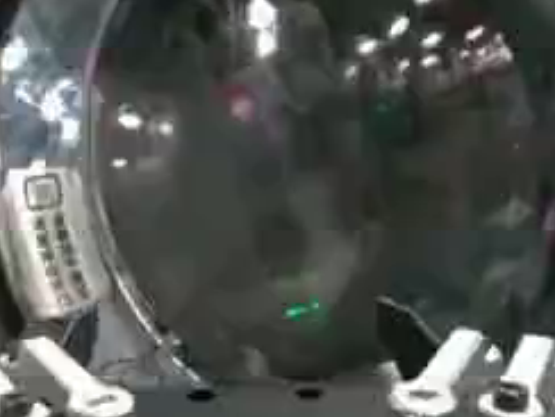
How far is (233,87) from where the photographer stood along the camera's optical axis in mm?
613

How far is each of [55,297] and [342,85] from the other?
0.30m

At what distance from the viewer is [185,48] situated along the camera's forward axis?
0.60 meters

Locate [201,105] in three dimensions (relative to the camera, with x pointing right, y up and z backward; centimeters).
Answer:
(-6.3, 8.4, -60.6)

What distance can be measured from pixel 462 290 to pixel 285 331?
0.525 ft

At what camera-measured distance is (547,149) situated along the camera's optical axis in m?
0.68

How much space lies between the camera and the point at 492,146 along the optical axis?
0.68 m

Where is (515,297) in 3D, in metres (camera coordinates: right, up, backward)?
(0.200, -0.073, -0.669)

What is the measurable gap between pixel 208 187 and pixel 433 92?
21.8cm

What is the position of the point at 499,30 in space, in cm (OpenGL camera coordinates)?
(19.3, 15.7, -66.7)

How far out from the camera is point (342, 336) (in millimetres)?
635

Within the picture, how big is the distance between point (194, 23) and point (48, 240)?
0.21 metres

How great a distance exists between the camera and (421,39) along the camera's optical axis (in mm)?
663

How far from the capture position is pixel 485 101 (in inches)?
26.73

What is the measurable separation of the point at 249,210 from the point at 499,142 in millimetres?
236

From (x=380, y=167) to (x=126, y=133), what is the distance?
222 mm

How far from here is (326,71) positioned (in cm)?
64.1

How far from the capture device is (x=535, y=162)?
68.4 centimetres
